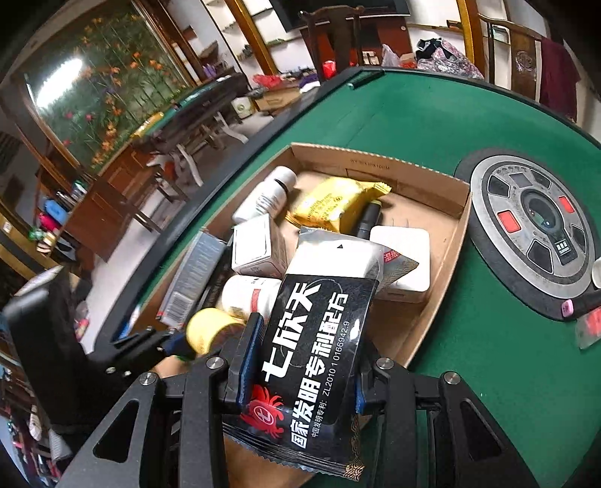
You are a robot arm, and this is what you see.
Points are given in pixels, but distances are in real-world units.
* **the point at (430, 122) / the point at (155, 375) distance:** 15.3 inches.
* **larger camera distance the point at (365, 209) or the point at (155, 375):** The point at (365, 209).
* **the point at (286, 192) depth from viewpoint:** 9.0 inches.
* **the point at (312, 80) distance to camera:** 65.9 inches.
